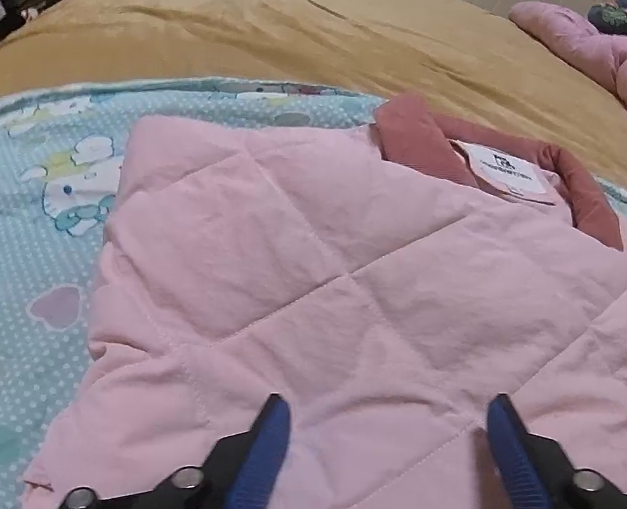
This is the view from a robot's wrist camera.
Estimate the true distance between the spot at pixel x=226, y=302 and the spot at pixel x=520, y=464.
About 99 mm.
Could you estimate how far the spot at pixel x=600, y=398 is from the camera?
The depth is 110 mm.
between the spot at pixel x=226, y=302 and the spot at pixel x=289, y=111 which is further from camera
The farther one is the spot at pixel x=289, y=111.
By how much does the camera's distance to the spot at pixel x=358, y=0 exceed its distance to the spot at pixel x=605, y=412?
The gap is 654 mm.
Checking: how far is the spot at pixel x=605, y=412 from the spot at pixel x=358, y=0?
It comes to 919 mm.
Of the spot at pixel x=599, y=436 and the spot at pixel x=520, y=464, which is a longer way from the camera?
My answer is the spot at pixel x=599, y=436.
